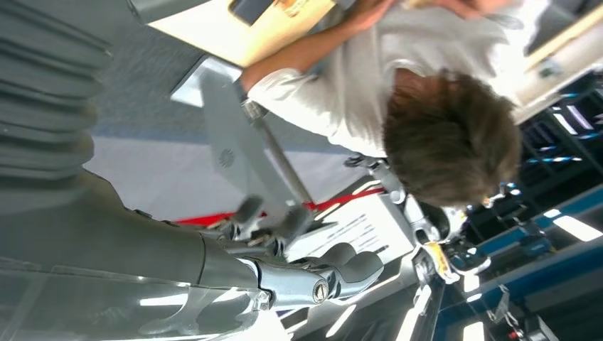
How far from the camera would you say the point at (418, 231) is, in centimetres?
171.1 cm.
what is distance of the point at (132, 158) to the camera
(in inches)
75.8 in.
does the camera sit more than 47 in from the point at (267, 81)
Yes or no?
No.
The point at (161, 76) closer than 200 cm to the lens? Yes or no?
Yes.
